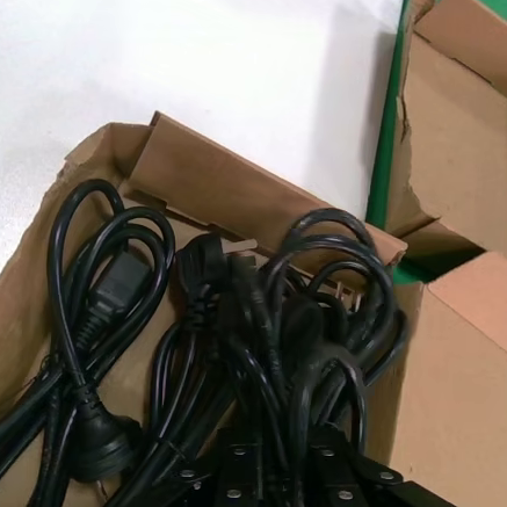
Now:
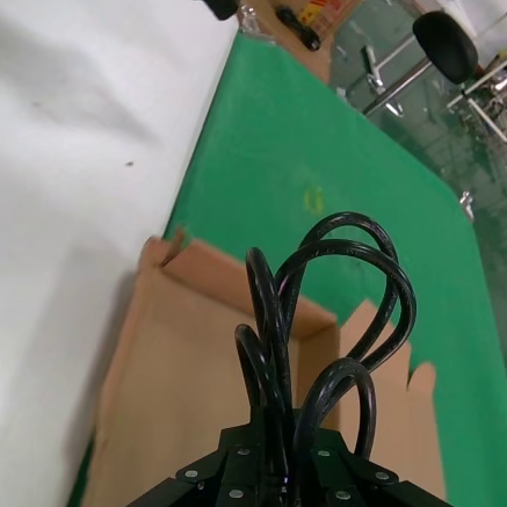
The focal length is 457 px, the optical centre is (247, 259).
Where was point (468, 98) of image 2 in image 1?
out of view
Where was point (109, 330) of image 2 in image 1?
[374, 75]
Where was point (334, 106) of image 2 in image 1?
out of view
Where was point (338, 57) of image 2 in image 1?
out of view
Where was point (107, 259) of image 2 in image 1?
[363, 18]
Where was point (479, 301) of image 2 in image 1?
out of view
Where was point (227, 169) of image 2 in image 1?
out of view
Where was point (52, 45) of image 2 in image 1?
out of view
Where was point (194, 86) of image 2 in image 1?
out of view
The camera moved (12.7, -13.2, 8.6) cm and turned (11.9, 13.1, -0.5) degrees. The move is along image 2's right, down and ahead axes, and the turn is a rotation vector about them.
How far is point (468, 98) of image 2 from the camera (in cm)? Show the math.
In image 1: out of view, so can't triangulate
Estimated depth: about 429.9 cm
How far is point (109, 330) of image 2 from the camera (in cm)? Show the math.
In image 1: (374, 75)
Lens distortion: small
Without the rotation = (374, 75) rotated by (-11.9, -13.1, 0.5) degrees = (263, 183)
Shift in x = 263 - 109 = 154 px
Pixels from centre = 263 - 247 = 16 px
Depth = (focal length * move right - pixels from centre * move ahead) / shift = (457 * 12.7 - 16 * 8.6) / 154 = (5803.9 - 137.6) / 154 = 5666.3 / 154 = 36.8 cm
